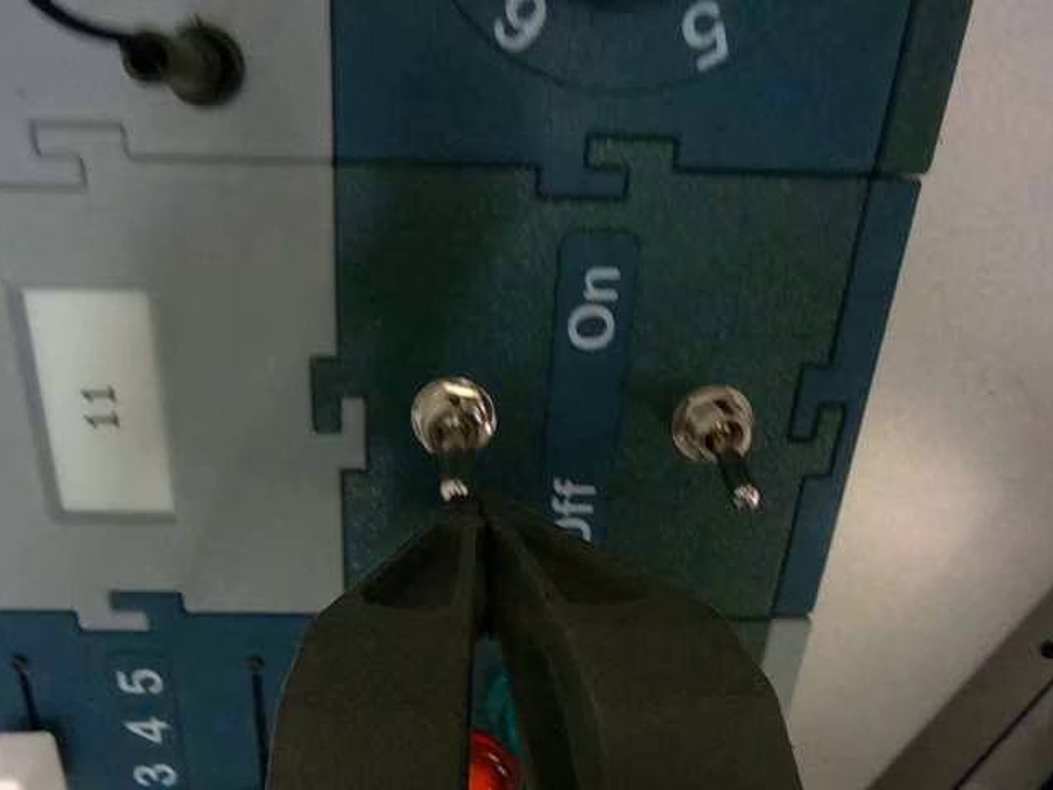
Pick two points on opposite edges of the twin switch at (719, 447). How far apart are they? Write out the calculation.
Actual size ~ 1.4 cm
Opposite edges: (678, 451), (750, 445)
Apparent size = sqrt((750 - 678)**2 + (451 - 445)**2) = 72 px
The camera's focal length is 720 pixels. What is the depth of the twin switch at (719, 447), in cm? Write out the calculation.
Distance from the camera = focal length * actual size / apparent size = 720 * 1.4 / 72 = 14.0 cm
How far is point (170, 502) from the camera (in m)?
0.157
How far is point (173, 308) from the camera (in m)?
0.141
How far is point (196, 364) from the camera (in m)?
0.146
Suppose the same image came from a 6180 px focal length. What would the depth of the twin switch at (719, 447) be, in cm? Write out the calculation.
Distance from the camera = focal length * actual size / apparent size = 6180 * 1.4 / 72 = 120.2 cm
